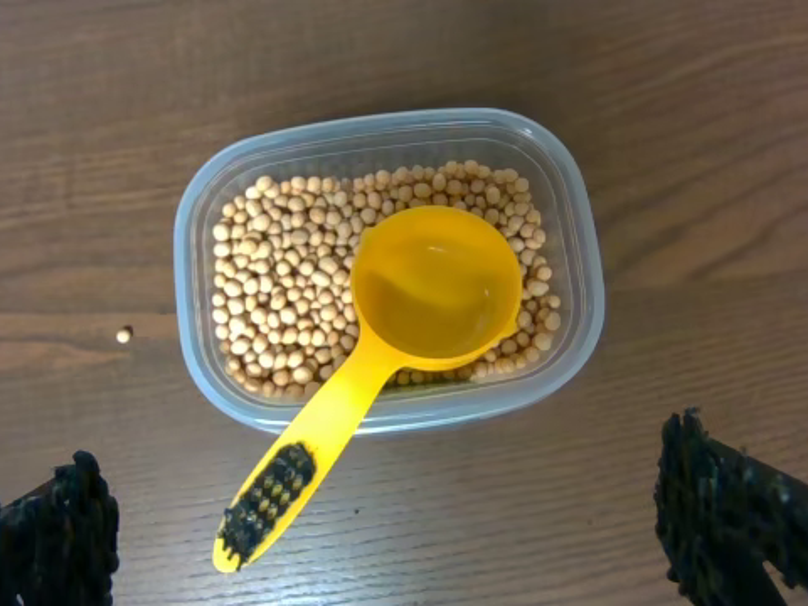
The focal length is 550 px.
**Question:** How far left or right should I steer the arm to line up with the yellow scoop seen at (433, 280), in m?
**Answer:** 0.026 metres to the right

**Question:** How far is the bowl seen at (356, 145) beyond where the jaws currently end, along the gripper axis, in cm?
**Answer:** roughly 15.5 centimetres

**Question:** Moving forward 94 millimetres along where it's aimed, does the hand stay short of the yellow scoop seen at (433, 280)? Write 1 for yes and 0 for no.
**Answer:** 1

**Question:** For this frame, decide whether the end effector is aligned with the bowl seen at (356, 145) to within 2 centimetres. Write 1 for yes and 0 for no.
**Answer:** 0

